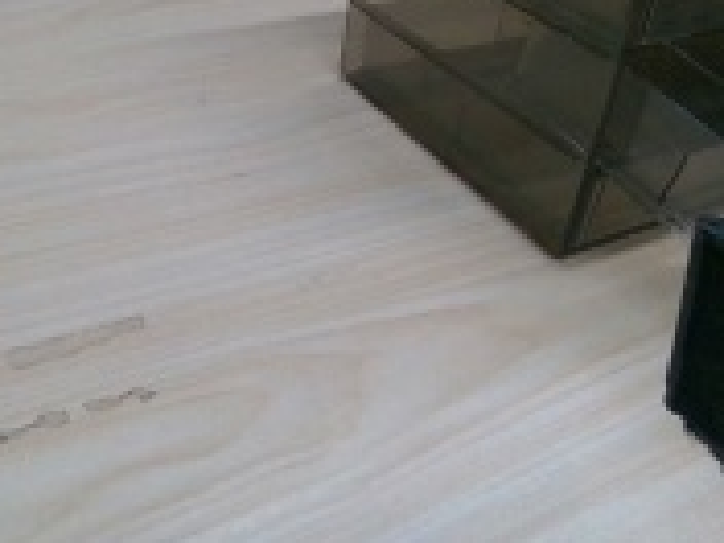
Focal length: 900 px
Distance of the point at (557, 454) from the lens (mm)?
242 millimeters.
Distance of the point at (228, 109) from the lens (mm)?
348 millimeters.
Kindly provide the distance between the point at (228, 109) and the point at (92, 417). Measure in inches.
6.3 inches.
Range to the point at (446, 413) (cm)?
24.7 centimeters.
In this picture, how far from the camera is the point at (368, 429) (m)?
0.239 meters.
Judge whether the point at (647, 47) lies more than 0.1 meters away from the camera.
Yes.
